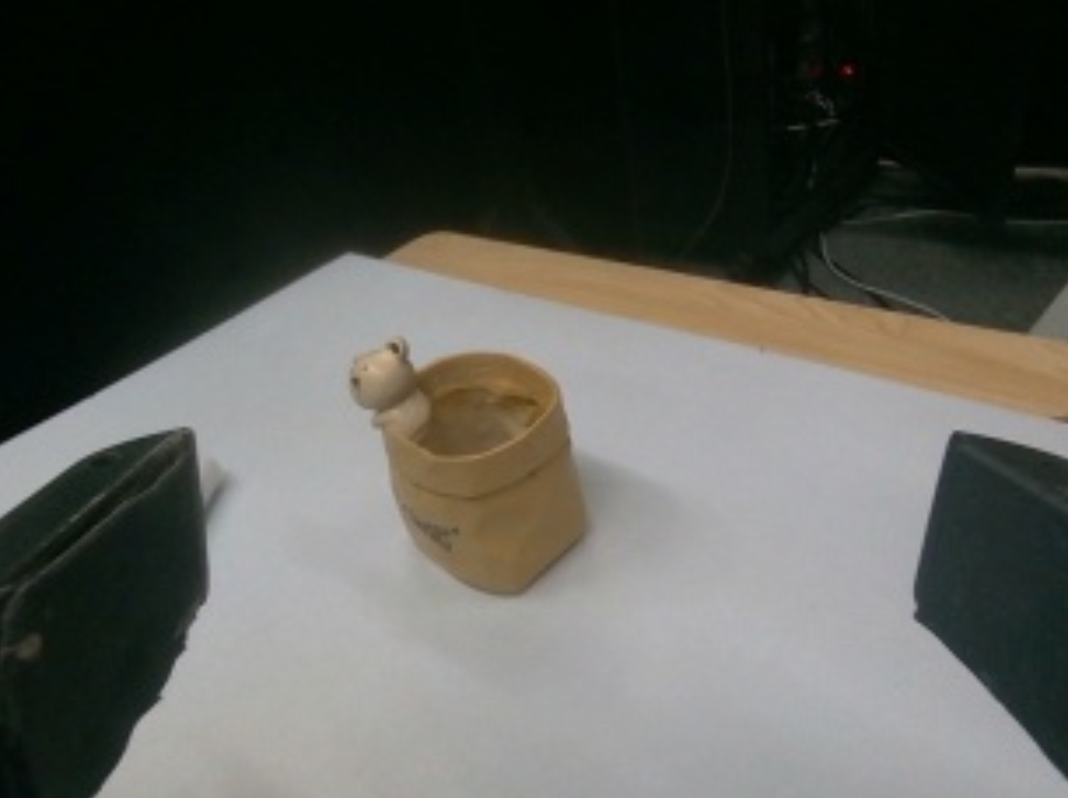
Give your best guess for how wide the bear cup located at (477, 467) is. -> 0.077 m
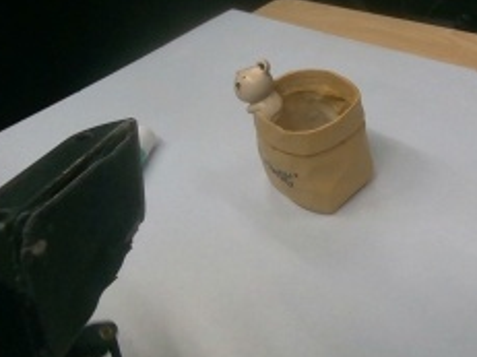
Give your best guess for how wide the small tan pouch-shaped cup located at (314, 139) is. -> 0.077 m
